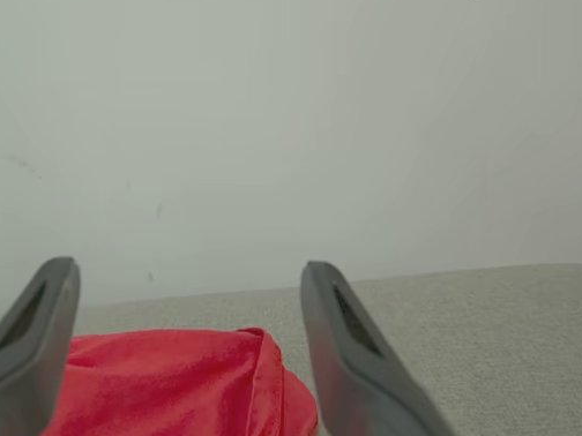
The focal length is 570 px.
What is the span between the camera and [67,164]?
661mm

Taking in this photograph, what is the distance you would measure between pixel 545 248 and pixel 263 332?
0.531 m

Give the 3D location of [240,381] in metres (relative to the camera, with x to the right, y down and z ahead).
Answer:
(-0.026, 0.081, 0.280)

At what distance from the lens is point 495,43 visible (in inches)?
25.35

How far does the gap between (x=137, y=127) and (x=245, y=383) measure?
0.445 m

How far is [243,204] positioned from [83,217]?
0.201 m

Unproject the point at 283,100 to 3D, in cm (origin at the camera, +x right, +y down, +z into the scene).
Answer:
(-1.1, -13.3, 65.2)

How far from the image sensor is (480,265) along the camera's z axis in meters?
0.733

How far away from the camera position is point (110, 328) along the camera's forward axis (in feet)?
1.347

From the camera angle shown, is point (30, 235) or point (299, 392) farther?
point (30, 235)

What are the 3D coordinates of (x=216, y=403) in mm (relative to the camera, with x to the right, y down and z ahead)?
(-36, 88, 265)

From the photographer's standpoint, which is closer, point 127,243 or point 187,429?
point 187,429

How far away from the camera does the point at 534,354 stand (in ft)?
1.165

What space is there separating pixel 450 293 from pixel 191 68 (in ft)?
1.230

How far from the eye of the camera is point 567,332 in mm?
378

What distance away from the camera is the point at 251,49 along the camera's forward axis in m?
0.631

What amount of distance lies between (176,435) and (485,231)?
0.548m

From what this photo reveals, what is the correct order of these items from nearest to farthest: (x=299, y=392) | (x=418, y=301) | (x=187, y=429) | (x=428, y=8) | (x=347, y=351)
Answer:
(x=347, y=351) < (x=187, y=429) < (x=299, y=392) < (x=418, y=301) < (x=428, y=8)

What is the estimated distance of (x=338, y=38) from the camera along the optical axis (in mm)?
633

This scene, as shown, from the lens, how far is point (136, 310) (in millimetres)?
448

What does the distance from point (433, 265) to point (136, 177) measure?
0.378 metres

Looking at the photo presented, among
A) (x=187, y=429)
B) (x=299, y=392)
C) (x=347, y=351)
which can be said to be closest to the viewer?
(x=347, y=351)

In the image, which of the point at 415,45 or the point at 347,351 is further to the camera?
the point at 415,45
